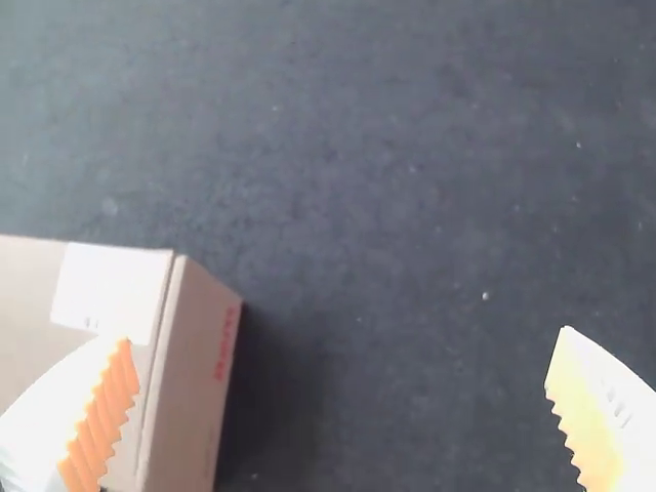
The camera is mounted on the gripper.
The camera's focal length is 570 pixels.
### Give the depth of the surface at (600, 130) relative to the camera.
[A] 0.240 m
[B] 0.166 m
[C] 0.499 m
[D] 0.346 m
[D] 0.346 m

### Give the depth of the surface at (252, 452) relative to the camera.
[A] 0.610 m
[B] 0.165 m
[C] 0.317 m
[C] 0.317 m

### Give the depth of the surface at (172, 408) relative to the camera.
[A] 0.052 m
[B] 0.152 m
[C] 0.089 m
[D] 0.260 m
[D] 0.260 m

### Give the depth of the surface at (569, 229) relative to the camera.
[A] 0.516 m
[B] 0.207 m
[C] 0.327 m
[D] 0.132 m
[C] 0.327 m

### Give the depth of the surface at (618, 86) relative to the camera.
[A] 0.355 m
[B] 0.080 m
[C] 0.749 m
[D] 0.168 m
[A] 0.355 m

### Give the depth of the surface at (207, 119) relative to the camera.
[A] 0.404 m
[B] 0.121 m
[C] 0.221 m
[A] 0.404 m

